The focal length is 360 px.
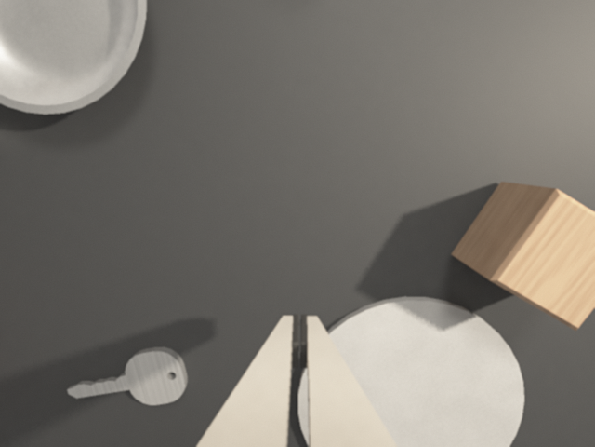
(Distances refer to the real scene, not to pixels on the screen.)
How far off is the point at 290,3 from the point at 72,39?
3.31 inches

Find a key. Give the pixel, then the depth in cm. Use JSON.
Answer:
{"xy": [143, 378], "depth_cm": 16.4}

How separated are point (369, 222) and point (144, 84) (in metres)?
0.11

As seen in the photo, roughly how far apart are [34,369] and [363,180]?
0.17 m

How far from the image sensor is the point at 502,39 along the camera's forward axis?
13.8cm

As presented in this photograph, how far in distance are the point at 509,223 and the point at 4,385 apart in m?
0.23

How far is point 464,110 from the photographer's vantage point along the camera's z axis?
0.14m

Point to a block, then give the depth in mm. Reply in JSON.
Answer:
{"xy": [535, 249], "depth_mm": 117}

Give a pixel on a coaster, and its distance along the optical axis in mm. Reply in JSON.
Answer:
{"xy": [429, 373], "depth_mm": 160}

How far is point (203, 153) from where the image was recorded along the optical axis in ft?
0.49

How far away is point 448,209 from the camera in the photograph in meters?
0.15

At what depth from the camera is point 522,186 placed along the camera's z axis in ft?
0.43

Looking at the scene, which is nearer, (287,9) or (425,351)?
(287,9)

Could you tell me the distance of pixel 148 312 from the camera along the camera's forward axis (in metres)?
0.16

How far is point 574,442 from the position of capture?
0.17 metres

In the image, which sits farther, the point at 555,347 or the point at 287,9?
the point at 555,347

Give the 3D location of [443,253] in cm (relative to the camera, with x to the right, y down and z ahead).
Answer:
(6.2, 1.3, 15.4)

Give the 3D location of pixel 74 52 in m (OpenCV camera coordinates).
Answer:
(-0.085, -0.065, 0.139)

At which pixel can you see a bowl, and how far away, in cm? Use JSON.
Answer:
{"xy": [65, 50], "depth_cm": 13.9}

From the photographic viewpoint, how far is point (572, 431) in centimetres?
16.8
